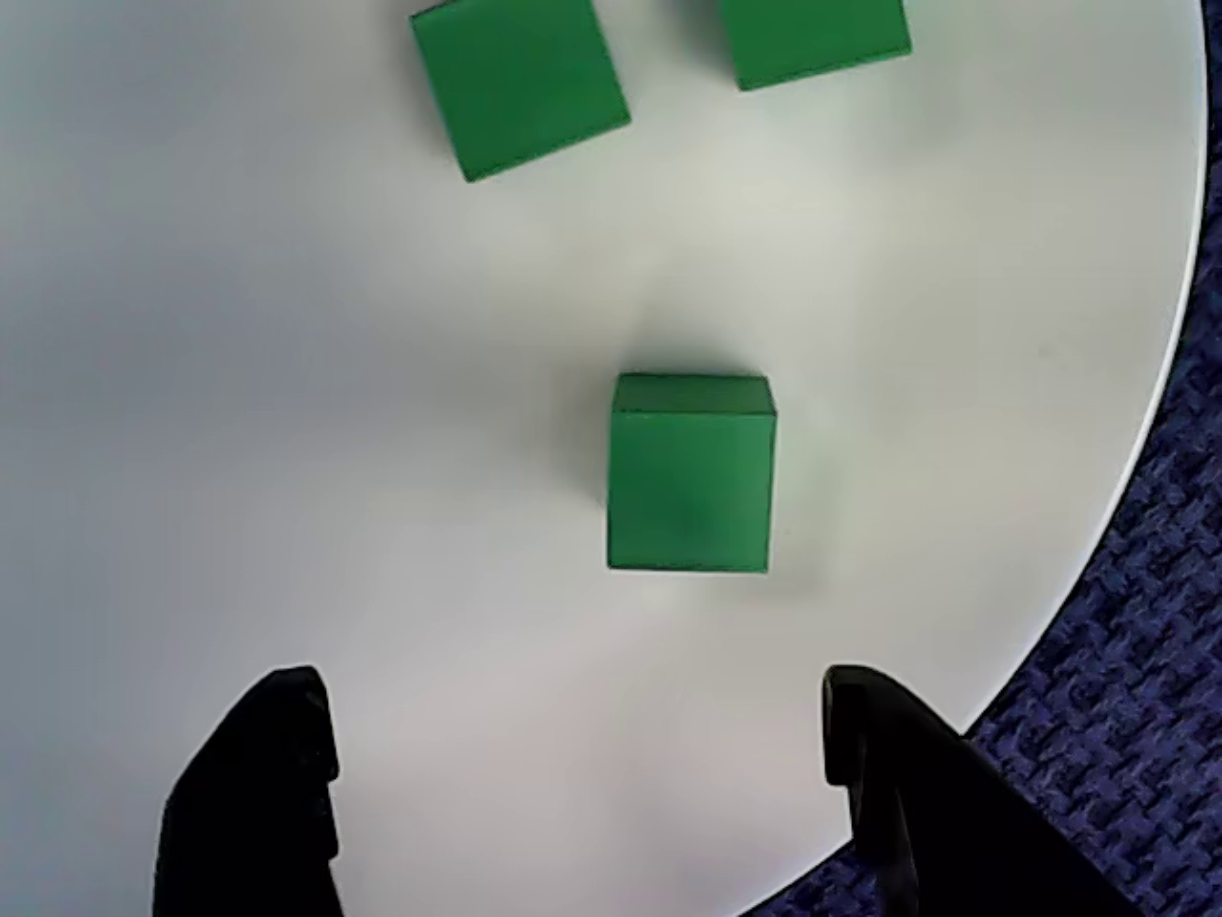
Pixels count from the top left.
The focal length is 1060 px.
Please work out how wide the cube near (694,438) is. Best guess: 0.8 inches.
distance from camera to the white plate near (312,363)? Approximately 5.5 inches.
Determine the distance from the cube near (694,438) to the white plate near (312,363). Looks like 2.2 inches.
Checking: how far is the cube near (694,438) from my camera right now? Estimated at 5.0 inches.
